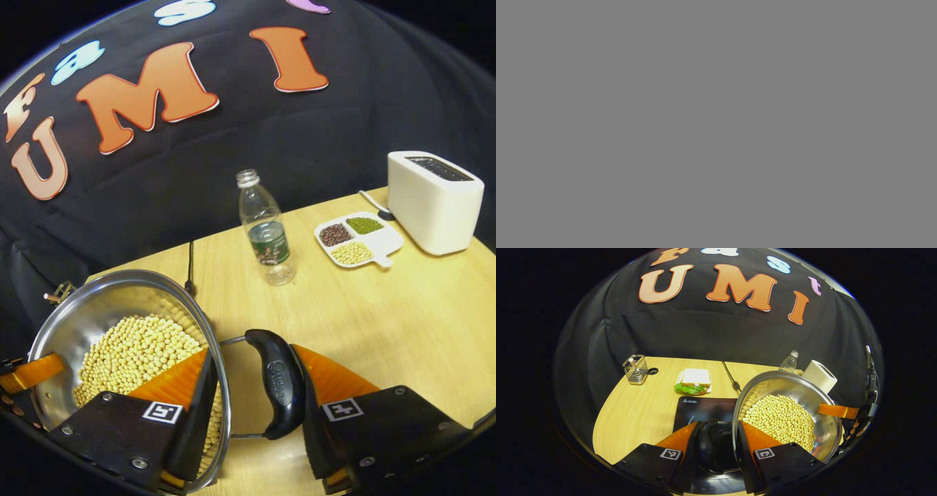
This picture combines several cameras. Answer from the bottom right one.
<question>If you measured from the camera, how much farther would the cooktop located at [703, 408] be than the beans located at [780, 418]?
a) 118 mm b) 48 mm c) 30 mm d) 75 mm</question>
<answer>a</answer>
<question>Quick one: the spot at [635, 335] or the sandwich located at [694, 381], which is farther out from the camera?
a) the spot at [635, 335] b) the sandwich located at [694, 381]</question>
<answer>a</answer>
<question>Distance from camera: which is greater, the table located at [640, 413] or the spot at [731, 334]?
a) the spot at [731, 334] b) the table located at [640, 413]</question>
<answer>a</answer>
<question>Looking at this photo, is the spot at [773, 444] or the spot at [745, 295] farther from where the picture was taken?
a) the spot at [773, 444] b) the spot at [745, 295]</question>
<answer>b</answer>
